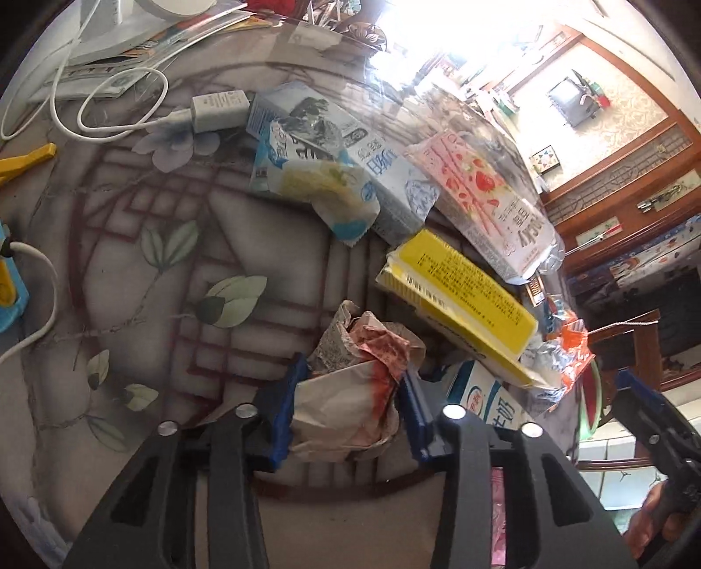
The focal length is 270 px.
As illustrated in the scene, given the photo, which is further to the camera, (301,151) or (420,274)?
(420,274)

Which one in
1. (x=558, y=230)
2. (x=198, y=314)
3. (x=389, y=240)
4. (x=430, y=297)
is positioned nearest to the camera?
(x=198, y=314)

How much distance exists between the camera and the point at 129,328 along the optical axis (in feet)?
0.33

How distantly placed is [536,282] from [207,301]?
320mm

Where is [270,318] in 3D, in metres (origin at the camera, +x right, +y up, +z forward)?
(-0.043, -0.013, 0.140)

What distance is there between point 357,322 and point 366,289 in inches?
2.63

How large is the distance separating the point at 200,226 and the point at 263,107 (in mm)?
94

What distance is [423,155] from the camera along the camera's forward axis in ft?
0.73

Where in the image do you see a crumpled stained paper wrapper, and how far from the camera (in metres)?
(351, 394), 0.084 metres

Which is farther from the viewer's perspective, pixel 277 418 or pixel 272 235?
pixel 272 235

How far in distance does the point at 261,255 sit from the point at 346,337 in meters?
0.08

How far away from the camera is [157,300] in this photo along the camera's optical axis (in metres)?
0.11

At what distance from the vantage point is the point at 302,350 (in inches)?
5.63

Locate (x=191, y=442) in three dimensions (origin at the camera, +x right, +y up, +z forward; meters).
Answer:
(-0.046, -0.043, 0.059)

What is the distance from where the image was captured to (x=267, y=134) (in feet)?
0.41

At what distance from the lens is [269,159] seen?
0.12m

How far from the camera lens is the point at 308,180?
12.7cm

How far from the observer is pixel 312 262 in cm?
16.3
